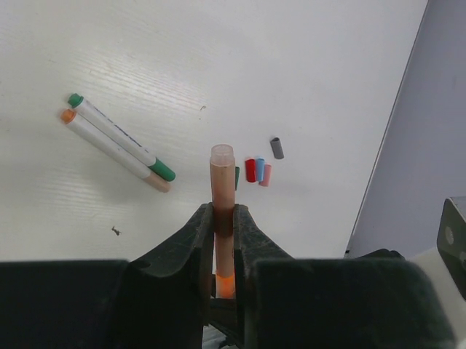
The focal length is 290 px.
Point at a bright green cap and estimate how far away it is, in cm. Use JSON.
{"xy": [159, 167], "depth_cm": 29.2}
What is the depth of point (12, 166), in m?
0.222
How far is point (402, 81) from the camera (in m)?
0.614
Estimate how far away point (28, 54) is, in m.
0.210
